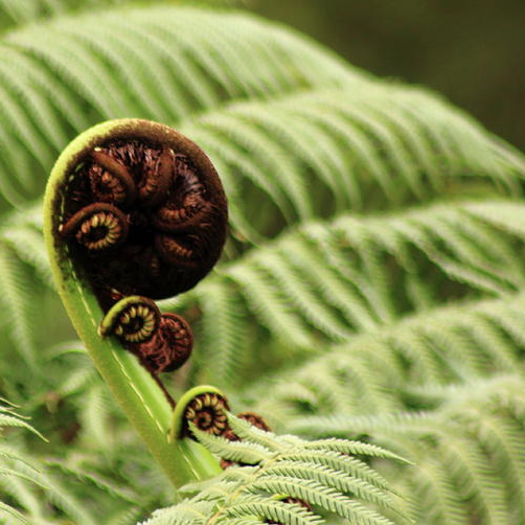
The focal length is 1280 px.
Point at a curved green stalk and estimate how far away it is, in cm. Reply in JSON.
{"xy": [110, 349], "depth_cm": 53.3}
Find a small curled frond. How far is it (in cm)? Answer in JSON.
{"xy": [200, 413], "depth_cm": 52.2}
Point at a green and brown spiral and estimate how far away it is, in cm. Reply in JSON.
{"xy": [142, 211], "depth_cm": 53.9}
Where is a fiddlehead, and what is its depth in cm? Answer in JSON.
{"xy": [135, 260], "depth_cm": 53.9}
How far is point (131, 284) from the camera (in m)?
0.54
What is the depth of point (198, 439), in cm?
52.6
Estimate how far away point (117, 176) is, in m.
0.53
